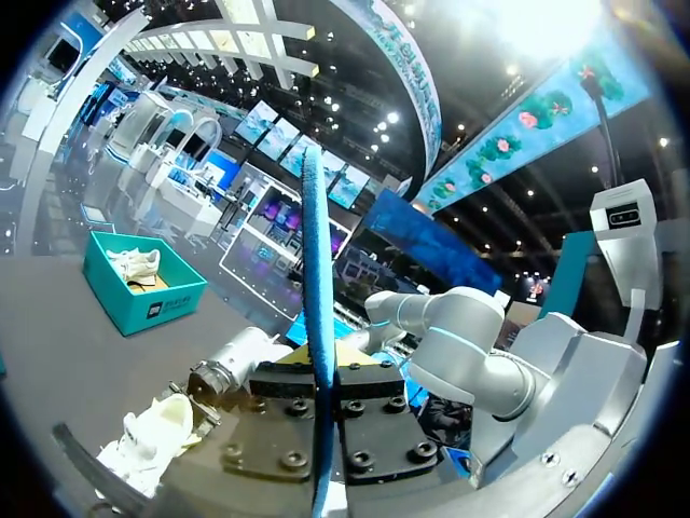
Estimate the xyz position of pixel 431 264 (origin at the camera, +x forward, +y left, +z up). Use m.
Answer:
(2.387, -1.049, -0.075)

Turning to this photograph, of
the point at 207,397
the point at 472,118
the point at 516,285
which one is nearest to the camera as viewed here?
the point at 207,397

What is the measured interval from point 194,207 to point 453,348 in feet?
18.188

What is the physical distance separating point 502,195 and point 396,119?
3294 mm

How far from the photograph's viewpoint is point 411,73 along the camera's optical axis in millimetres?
2765

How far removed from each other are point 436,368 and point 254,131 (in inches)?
323.70

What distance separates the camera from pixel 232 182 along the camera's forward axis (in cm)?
630.5

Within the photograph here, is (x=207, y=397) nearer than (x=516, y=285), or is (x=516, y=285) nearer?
(x=207, y=397)

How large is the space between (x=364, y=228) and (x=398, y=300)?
1.998m

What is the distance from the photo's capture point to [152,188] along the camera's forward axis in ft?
13.211

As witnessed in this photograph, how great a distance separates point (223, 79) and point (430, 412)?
9.865m

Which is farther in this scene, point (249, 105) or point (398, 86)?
point (249, 105)

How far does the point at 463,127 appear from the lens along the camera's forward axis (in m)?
3.724

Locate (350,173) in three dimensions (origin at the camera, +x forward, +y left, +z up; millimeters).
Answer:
(6975, -438, 2723)

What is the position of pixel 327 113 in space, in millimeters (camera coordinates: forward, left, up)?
(5898, 302, 4344)

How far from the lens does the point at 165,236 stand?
109.54 inches

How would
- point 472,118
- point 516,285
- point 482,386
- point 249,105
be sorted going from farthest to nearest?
point 249,105
point 516,285
point 472,118
point 482,386

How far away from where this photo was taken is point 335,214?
695.1cm

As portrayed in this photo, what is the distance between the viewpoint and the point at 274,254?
597.6 centimetres

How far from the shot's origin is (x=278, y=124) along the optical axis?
666.2 centimetres

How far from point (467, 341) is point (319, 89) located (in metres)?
6.748

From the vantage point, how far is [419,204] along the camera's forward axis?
20.167 feet
